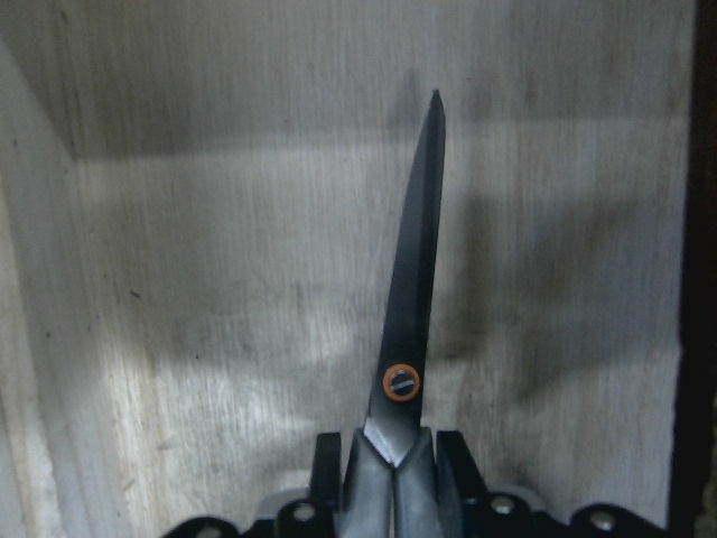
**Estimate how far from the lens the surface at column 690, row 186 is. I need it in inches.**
6.4 inches

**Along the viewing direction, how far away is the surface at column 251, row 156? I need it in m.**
0.158 meters

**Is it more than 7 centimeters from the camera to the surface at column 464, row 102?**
yes

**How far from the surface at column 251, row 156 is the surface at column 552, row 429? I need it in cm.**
13.5 centimeters

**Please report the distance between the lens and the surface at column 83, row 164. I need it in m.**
0.157 meters

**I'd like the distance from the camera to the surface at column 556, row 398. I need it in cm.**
17.6 centimeters

